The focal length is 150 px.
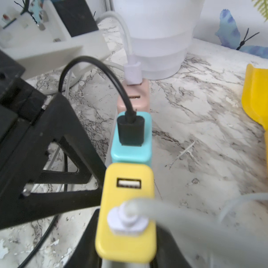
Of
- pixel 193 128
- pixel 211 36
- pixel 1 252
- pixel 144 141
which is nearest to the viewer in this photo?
pixel 144 141

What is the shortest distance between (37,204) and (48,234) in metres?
0.08

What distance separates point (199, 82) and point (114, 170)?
22.6 centimetres

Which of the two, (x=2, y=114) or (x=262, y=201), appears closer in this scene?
(x=2, y=114)

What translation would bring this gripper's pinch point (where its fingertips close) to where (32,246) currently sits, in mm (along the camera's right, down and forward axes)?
(-83, 43, 31)

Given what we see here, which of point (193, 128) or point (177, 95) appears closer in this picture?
point (193, 128)

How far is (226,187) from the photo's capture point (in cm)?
14.9

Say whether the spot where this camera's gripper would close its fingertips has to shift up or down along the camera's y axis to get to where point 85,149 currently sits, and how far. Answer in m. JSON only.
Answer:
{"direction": "up", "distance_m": 0.041}

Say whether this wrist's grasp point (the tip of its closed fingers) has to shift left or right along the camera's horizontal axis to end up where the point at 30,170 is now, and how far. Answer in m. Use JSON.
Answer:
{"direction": "left", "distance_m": 0.042}

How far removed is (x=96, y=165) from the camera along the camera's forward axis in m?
0.10

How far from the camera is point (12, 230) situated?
5.32 inches

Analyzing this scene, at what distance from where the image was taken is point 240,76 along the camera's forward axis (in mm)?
250

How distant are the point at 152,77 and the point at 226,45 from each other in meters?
0.21

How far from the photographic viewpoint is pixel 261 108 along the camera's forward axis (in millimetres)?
198

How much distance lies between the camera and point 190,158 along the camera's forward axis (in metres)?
0.17

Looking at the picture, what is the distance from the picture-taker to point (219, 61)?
0.921 feet

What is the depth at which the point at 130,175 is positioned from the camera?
77 millimetres

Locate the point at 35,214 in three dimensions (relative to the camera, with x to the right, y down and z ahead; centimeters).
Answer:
(-5.1, 3.9, 7.4)

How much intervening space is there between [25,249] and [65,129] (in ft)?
0.40

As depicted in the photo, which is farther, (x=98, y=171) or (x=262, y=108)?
(x=262, y=108)

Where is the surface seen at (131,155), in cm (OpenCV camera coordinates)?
(-0.2, 1.1, 8.4)

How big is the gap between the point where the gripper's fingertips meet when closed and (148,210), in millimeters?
36

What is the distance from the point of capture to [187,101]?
223 millimetres

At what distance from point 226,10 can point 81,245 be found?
427 mm

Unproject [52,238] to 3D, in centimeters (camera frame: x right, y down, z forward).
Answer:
(-7.5, 8.8, 13.0)

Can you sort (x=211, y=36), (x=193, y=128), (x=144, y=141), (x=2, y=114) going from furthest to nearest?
(x=211, y=36) > (x=193, y=128) > (x=144, y=141) > (x=2, y=114)
